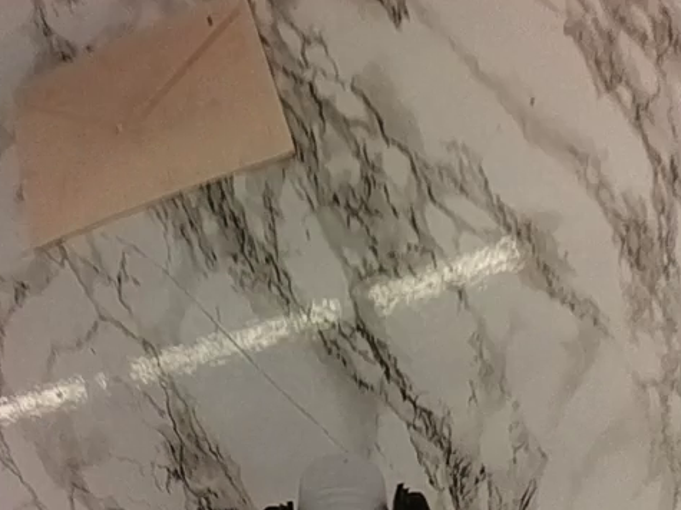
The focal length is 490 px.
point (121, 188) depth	24.7 cm
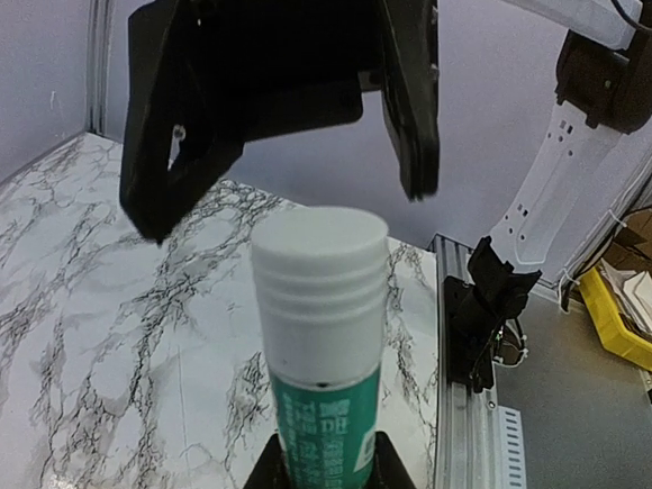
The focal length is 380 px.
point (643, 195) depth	50.3 cm
